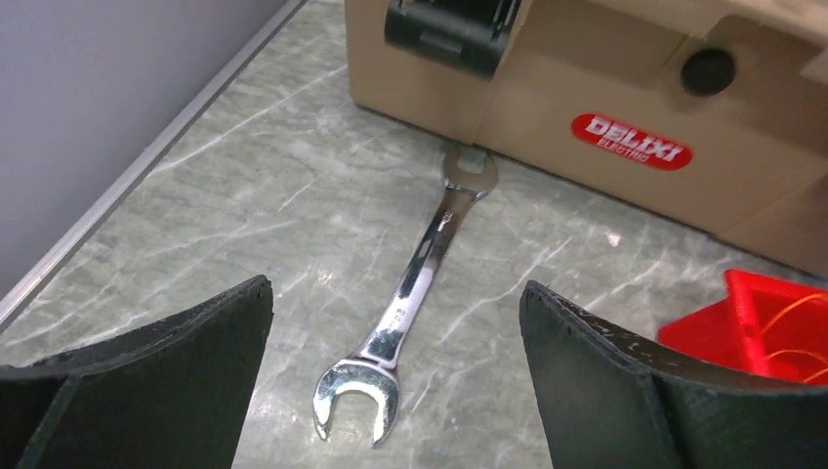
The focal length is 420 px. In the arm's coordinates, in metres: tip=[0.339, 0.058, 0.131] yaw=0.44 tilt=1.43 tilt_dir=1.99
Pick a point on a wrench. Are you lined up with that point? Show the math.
Wrench: pixel (363, 373)
Spot straight below the gripper: (371, 364)
Offset right in the picture ≈ -0.005 m
Offset up in the picture ≈ -0.005 m
Picture right, in the arm's axes = (cos(yaw), sin(yaw)) = (cos(0.44), sin(0.44)) = (0.905, 0.426)
Picture up, in the arm's axes = (-sin(yaw), cos(yaw)) = (-0.426, 0.905)
Move = offset right · picture right + offset up · picture up = -0.005 · (0.905, 0.426) + (-0.005) · (-0.426, 0.905) = (-0.002, -0.007) m
New position = tip + move = (0.339, 0.058) + (-0.002, -0.007) = (0.337, 0.051) m
Length of the move = √((-0.002)² + (-0.007)²) = 0.007 m
Lined up (within 0.02 m)? 0.007 < 0.02, so yes
